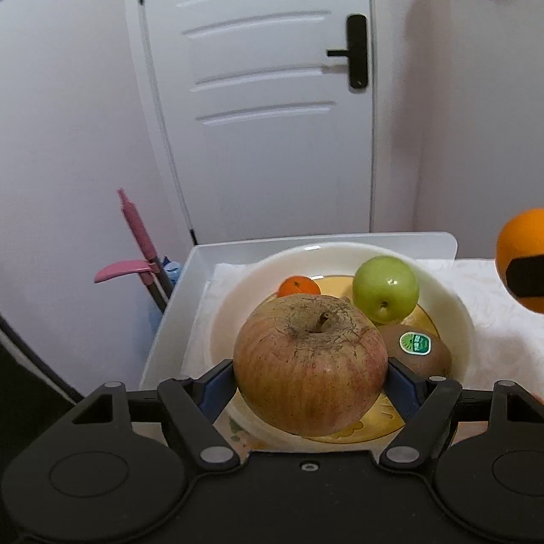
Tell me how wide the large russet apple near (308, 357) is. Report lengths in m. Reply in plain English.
Width-wise, the large russet apple near (308, 357) comes in at 0.064 m.
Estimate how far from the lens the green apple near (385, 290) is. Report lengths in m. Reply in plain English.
The estimated depth of the green apple near (385, 290) from the camera is 0.228 m.
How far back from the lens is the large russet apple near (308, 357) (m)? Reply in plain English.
From the viewpoint of this photo, the large russet apple near (308, 357) is 0.116 m away.
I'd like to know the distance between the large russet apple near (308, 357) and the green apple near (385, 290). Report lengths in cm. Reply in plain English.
The distance from the large russet apple near (308, 357) to the green apple near (385, 290) is 12.8 cm.
